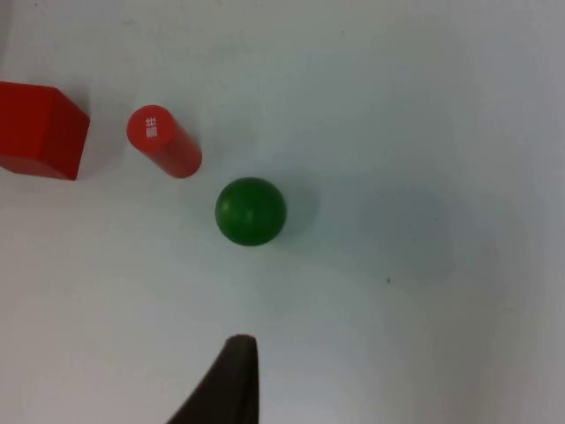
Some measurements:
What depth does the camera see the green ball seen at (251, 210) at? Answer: 31.9 cm
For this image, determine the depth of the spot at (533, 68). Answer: 36.0 cm
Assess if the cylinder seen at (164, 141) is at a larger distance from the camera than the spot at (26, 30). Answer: no
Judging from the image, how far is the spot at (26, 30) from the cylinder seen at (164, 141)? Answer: 18.6 cm
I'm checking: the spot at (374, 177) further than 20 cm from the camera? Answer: yes
